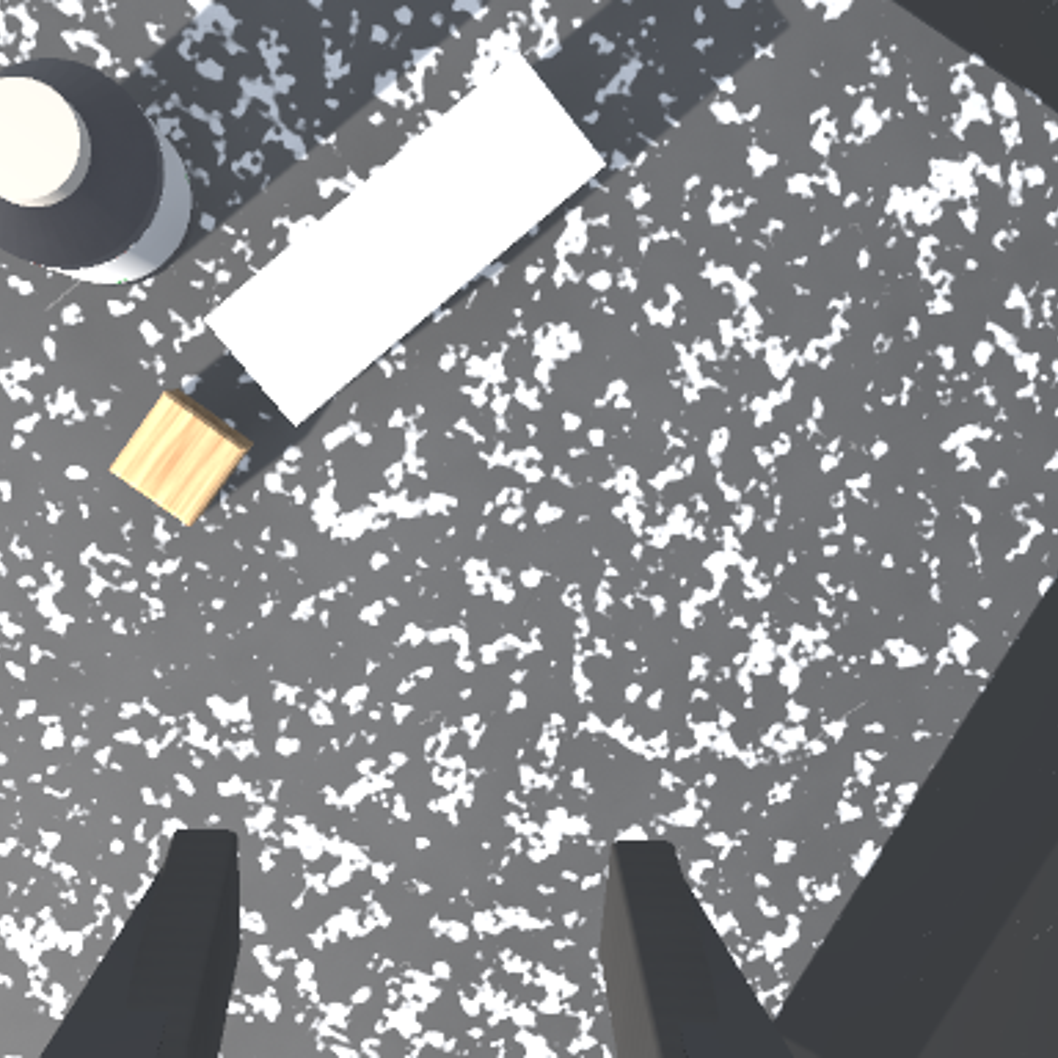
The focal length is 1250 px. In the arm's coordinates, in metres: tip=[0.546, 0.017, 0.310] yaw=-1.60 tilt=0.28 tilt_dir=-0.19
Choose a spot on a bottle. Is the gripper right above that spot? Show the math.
Bottle: at (73, 174)
Spot straight below the gripper: (377, 530)
Gap right in the image ≈ -0.082 m
Gap up in the image ≈ 0.106 m
Image right, in the arm's axes = (cos(yaw), sin(yaw)) = (cos(-1.60), sin(-1.60)) = (-0.029, -1.000)
Image up, in the arm's axes = (-sin(yaw), cos(yaw)) = (1.000, -0.029)
Move = gap right × image right + gap up × image up = -0.082 × (-0.029, -1.000) + 0.106 × (1.000, -0.029) = (0.108, 0.079) m
Target = tip + move = (0.546, 0.017) + (0.108, 0.079) = (0.654, 0.096) m
Distance to move = √(0.108² + 0.079²) = 0.134 m
Lined up (within 0.02 m)? 0.134 ≥ 0.02, so no
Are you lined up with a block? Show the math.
Block: at (406, 241)
Spot straight below the gripper: (377, 530)
Gap right in the image ≈ 0.005 m
Gap up in the image ≈ 0.099 m
Image right, in the arm's axes = (cos(yaw), sin(yaw)) = (cos(-1.60), sin(-1.60)) = (-0.029, -1.000)
Image up, in the arm's axes = (-sin(yaw), cos(yaw)) = (1.000, -0.029)
Move = gap right × image right + gap up × image up = 0.005 × (-0.029, -1.000) + 0.099 × (1.000, -0.029) = (0.099, -0.008) m
Target = tip + move = (0.546, 0.017) + (0.099, -0.008) = (0.645, 0.009) m
Distance to move = √(0.099² + (-0.008)²) = 0.099 m
Lined up (within 0.02 m)? 0.099 ≥ 0.02, so no
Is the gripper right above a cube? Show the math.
Cube: at (180, 455)
Spot straight below the gripper: (377, 530)
Gap right in the image ≈ -0.067 m
Gap up in the image ≈ 0.028 m
Image right, in the arm's axes = (cos(yaw), sin(yaw)) = (cos(-1.60), sin(-1.60)) = (-0.029, -1.000)
Image up, in the arm's axes = (-sin(yaw), cos(yaw)) = (1.000, -0.029)
Move = gap right × image right + gap up × image up = -0.067 × (-0.029, -1.000) + 0.028 × (1.000, -0.029) = (0.030, 0.066) m
Target = tip + move = (0.546, 0.017) + (0.030, 0.066) = (0.576, 0.083) m
Distance to move = √(0.030² + 0.066²) = 0.072 m
Lined up (within 0.02 m)? 0.072 ≥ 0.02, so no
